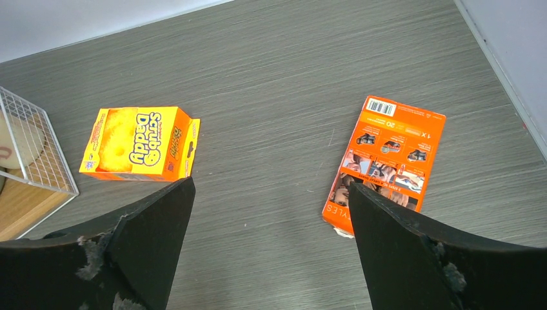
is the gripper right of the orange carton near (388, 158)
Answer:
nope
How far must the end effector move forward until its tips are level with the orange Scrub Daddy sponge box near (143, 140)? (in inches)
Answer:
7.2 in
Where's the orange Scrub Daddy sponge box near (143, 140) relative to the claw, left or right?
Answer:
left
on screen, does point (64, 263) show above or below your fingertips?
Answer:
below
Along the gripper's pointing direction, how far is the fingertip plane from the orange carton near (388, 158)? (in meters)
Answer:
0.133 m
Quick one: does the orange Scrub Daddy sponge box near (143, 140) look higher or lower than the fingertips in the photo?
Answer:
higher
